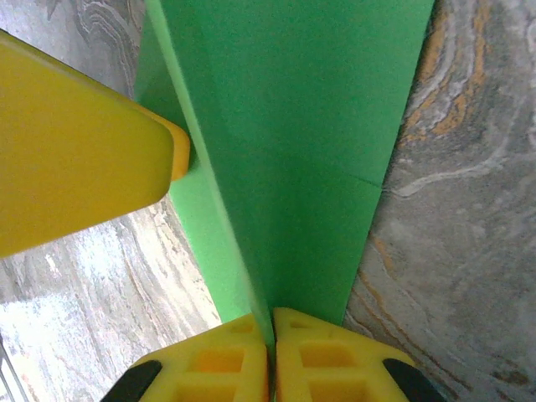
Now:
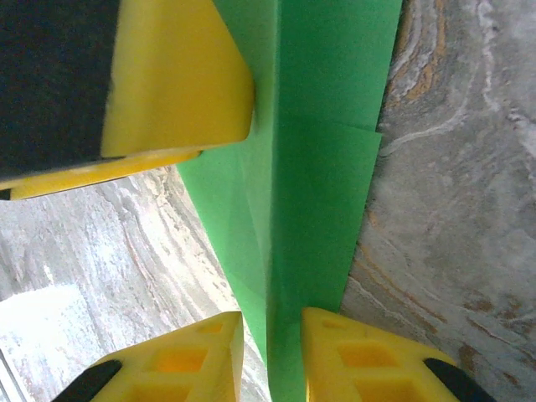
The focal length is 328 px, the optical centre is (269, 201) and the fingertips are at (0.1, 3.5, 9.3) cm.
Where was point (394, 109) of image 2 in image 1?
[418, 143]
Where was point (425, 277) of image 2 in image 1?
[448, 337]
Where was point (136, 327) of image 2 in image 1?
[134, 347]
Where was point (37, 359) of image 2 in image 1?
[38, 364]
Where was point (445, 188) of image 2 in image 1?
[476, 240]
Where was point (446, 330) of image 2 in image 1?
[471, 399]
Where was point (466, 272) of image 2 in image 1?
[497, 337]
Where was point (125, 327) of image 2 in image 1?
[122, 345]
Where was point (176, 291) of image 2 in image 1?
[174, 315]
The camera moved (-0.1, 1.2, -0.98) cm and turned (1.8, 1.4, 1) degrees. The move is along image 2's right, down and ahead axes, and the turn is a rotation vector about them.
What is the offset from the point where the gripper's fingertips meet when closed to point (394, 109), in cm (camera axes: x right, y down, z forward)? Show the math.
In image 1: (418, 143)
Lens distortion: small
Without the rotation = (418, 143) rotated by (-1.8, -1.4, -1) degrees = (407, 152)
Disparity in y = 152 − 109 = 43 px
Pixels from centre = 152 − 201 = -49 px
Depth = (focal length × move down − pixels from centre × move ahead) ÷ disparity = (328 × 1.2 − (-49) × (-0.98)) ÷ 43 = (393.6 − 48.02) ÷ 43 = 345.58 ÷ 43 = 8.0 cm
Right of the camera = (x − centre x) × depth ÷ focal length = (394 − 269) × 8.0 ÷ 328 = 3.0 cm
Down from the camera = (y − centre y) × depth ÷ focal length = (109 − 201) × 8.0 ÷ 328 = -2.2 cm
Offset = (right, down, depth) − fingertips = (3.0, -2.2, 8.0) − (0.1, 3.5, 9.3) = (2.9, -5.7, -1.3) cm
Between the fingers? no
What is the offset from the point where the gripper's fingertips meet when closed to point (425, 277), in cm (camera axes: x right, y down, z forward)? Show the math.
In image 1: (448, 337)
Lens distortion: small
Without the rotation = (448, 337) rotated by (-1.8, -1.4, -1) degrees = (442, 344)
Disparity in y = 344 − 277 = 67 px
Pixels from centre = 344 − 201 = 143 px
Depth = (focal length × move down − pixels from centre × move ahead) ÷ disparity = (328 × 1.2 − 143 × (-0.98)) ÷ 67 = (393.6 − (-140.14)) ÷ 67 = 533.74 ÷ 67 = 8.0 cm
Right of the camera = (x − centre x) × depth ÷ focal length = (425 − 269) × 8.0 ÷ 328 = 3.8 cm
Down from the camera = (y − centre y) × depth ÷ focal length = (277 − 201) × 8.0 ÷ 328 = 1.9 cm
Offset = (right, down, depth) − fingertips = (3.8, 1.9, 8.0) − (0.1, 3.5, 9.3) = (3.7, -1.6, -1.3) cm
Between the fingers? no
